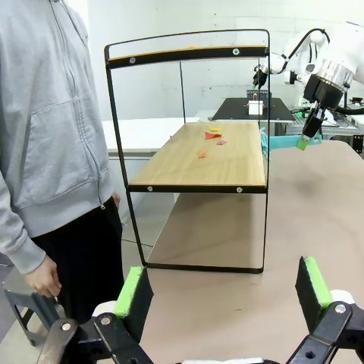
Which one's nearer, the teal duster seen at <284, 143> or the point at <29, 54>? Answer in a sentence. The point at <29, 54> is nearer.
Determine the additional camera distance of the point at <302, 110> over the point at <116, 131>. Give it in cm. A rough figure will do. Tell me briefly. Something like 181 cm.
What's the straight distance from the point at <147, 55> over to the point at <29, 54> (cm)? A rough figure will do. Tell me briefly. Straight line: 31 cm.
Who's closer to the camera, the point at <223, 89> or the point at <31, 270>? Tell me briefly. Closer: the point at <31, 270>
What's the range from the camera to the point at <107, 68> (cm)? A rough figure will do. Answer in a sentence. It's roughly 33 cm from the lens.
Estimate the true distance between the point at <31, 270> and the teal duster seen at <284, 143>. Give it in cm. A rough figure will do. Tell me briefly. Looks like 65 cm.
